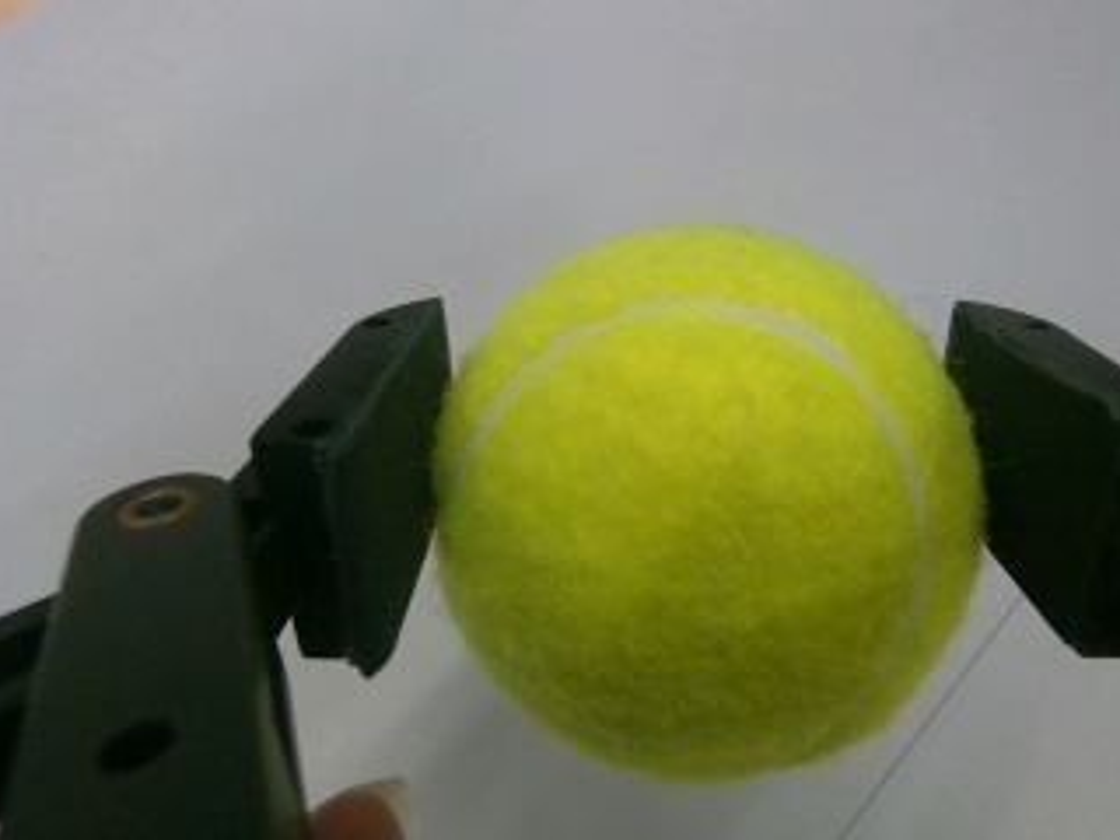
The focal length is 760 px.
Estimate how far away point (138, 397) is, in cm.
17.9
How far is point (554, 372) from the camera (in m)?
0.09
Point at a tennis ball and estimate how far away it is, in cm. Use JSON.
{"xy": [712, 481], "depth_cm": 8.1}
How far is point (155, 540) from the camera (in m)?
0.07
